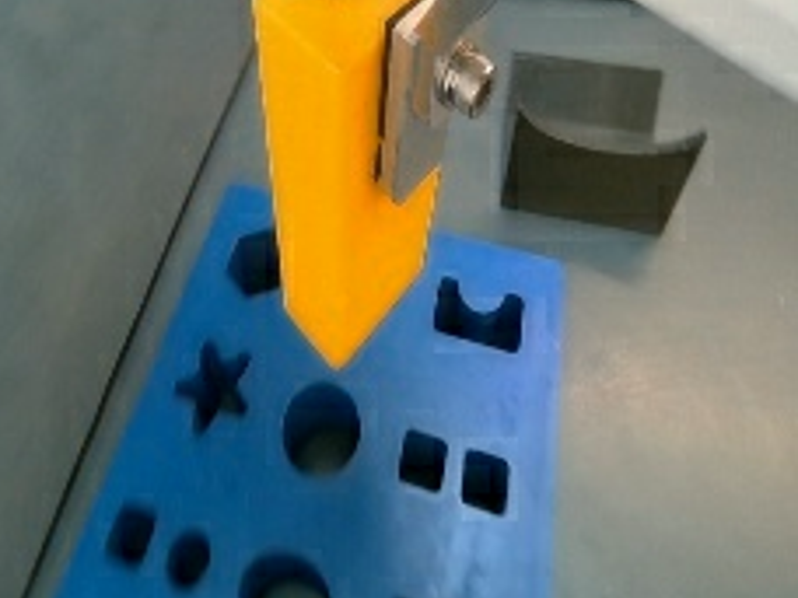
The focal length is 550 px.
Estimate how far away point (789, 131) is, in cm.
45.3
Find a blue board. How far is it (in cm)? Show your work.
Location: (421, 522)
Edge pixels: (125, 435), (555, 454)
Apparent size = √((555 − 125)² + (454 − 435)²) = 430 px
Actual size ≈ 23.4 cm
Depth = focal length × actual size / apparent size = 550 × 23.4 / 430 = 29.9 cm
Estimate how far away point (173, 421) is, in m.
0.308
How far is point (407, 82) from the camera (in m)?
0.116
